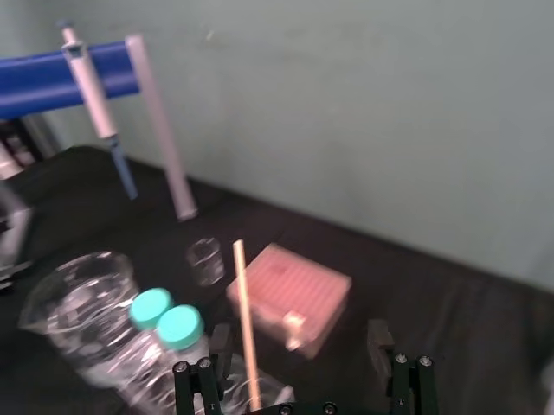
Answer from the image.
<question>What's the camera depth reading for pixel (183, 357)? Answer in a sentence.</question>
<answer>The scene depth at pixel (183, 357) is 28.7 cm.</answer>
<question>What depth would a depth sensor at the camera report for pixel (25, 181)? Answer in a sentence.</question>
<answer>The estimated depth of pixel (25, 181) from the camera is 72.0 cm.</answer>
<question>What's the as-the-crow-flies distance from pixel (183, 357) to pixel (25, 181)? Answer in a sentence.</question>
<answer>From pixel (183, 357) to pixel (25, 181) it is 66.0 cm.</answer>
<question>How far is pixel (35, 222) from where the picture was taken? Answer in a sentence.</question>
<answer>The distance between the lens and pixel (35, 222) is 60.6 cm.</answer>
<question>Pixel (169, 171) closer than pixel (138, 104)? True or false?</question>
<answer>true</answer>
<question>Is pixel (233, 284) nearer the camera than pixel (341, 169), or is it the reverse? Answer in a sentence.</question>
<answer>In the comparison between pixel (233, 284) and pixel (341, 169), the closer to the camera is pixel (233, 284).</answer>
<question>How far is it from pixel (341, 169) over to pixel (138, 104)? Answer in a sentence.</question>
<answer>The real-world distance between pixel (341, 169) and pixel (138, 104) is approximately 70.1 cm.</answer>
